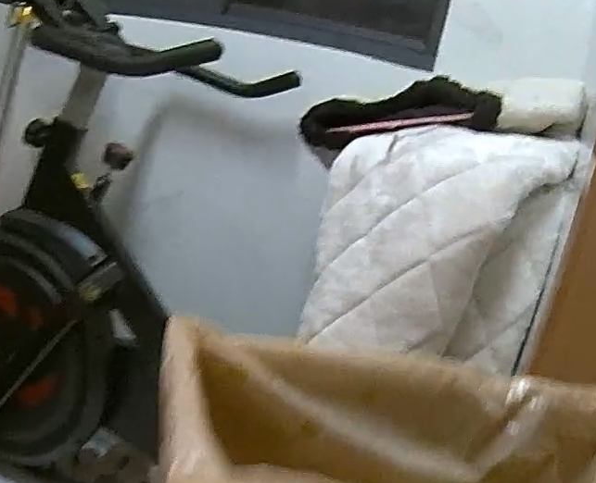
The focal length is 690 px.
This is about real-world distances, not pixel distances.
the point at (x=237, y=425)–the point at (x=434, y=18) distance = 47 inches
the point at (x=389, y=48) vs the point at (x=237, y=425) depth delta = 39 inches
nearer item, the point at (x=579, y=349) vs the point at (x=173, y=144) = the point at (x=579, y=349)
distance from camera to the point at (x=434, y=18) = 54 inches
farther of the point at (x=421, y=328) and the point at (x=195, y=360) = the point at (x=421, y=328)
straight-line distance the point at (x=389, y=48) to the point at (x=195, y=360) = 45 inches
